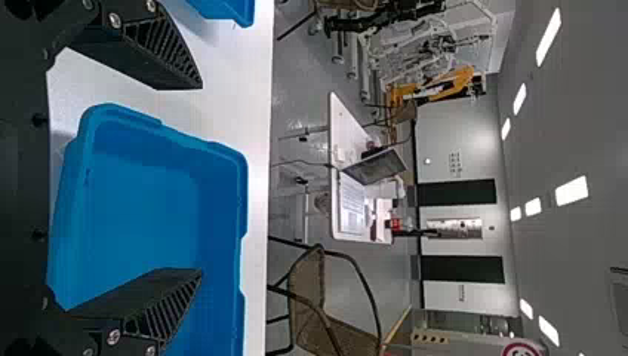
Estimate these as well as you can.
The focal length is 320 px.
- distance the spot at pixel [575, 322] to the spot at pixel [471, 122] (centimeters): 459
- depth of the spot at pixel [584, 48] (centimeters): 377
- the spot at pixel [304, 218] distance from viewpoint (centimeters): 246
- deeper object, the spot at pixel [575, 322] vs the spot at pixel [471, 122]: spot at pixel [471, 122]
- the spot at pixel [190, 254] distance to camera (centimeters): 46
